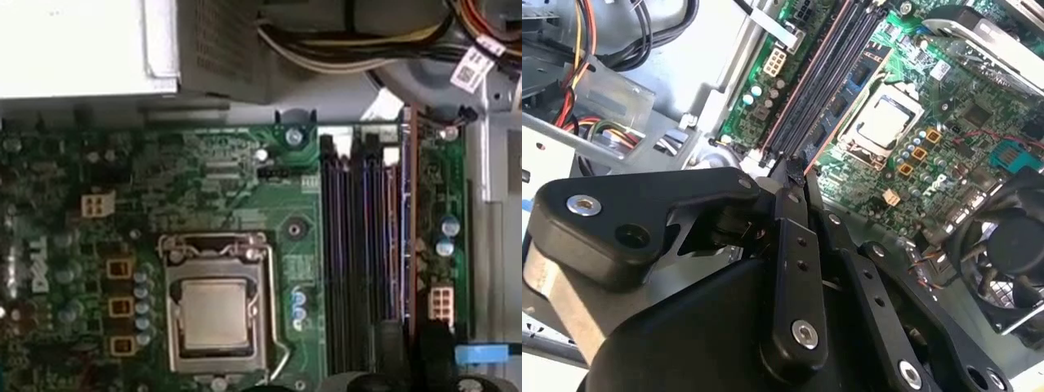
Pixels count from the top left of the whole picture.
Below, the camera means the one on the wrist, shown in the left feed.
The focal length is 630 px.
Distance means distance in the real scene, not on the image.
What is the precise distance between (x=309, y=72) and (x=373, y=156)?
0.177ft

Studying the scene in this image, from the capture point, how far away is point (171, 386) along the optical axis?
1.039 ft

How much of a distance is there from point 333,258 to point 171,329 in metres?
0.082

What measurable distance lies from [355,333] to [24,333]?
15.7 cm

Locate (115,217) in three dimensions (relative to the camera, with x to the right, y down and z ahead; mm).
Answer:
(-67, 10, 310)

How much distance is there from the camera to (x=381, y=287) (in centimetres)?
29.0

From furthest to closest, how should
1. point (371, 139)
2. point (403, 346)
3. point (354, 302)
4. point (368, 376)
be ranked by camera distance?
point (354, 302) → point (371, 139) → point (403, 346) → point (368, 376)

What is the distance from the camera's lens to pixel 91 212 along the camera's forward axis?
11.96 inches

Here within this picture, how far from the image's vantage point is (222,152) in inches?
11.79

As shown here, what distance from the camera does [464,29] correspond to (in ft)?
0.815

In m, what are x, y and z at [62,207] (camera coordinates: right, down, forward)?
(-0.091, 0.005, 0.314)

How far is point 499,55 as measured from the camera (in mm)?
249

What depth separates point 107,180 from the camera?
30.8 centimetres

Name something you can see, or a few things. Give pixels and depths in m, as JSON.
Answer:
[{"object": "processor socket", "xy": [218, 319], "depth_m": 0.304}]

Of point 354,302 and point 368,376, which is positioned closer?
point 368,376

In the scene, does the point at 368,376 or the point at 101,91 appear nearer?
the point at 368,376

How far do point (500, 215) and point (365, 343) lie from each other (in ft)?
0.297

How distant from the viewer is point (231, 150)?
29.9 cm
